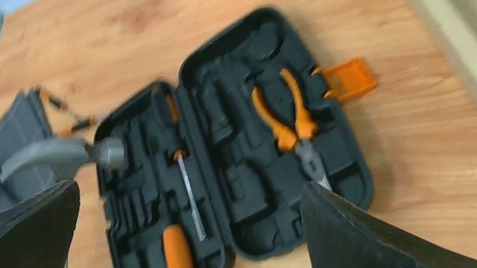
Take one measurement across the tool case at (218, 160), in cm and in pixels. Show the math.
Real size ≈ 31.6 cm
Endpoints: (109, 221), (358, 82)
Size in the image = √((358 − 109)² + (221 − 82)²) = 285 px
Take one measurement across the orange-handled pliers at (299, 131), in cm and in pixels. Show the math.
Real size ≈ 4.1 cm
Endpoints: (276, 142), (315, 124)
Size in the image = √((315 − 276)² + (142 − 124)²) = 43 px
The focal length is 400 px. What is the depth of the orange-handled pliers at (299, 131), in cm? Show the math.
Depth = focal length × real size / size in the image = 400 × 4.1 / 43 = 38.1 cm
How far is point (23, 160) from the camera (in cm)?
23.9
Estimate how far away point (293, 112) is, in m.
0.40
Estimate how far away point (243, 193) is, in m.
0.40
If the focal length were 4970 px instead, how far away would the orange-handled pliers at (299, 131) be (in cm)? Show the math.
Depth = focal length × real size / size in the image = 4970 × 4.1 / 43 = 473.9 cm
